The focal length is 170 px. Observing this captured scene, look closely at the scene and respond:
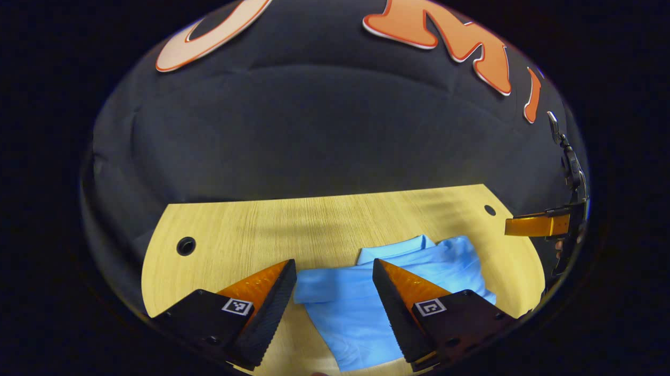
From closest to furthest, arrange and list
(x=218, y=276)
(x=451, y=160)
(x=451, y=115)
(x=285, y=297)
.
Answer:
(x=285, y=297), (x=218, y=276), (x=451, y=115), (x=451, y=160)

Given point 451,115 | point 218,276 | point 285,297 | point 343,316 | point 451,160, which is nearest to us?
point 285,297

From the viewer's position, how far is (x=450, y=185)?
0.45 m

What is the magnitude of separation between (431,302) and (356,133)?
0.898 ft

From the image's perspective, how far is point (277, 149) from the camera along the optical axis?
10.77 inches

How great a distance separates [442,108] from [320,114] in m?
0.23

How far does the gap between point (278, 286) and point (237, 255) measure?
227mm

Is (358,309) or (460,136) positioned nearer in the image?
(358,309)

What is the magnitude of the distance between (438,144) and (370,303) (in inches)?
14.37

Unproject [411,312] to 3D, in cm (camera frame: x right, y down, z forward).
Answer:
(4.2, 7.5, 6.0)

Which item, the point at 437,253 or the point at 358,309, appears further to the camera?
the point at 437,253

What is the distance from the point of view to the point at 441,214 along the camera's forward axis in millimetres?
374

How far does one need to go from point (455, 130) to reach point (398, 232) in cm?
28.3

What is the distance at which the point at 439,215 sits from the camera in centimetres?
37.0

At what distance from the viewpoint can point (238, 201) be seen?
0.37 metres

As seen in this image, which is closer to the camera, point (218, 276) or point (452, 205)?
point (218, 276)

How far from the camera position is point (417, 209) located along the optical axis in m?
0.39

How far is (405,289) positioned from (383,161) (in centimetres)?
28.2

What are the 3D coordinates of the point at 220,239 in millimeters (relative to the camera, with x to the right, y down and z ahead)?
(-237, 118, 280)

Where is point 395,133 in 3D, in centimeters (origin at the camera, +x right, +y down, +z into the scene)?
(10.9, -11.2, 27.7)

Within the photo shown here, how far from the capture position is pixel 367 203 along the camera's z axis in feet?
1.29

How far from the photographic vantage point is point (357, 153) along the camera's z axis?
304 millimetres

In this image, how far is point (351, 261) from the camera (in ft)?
0.89
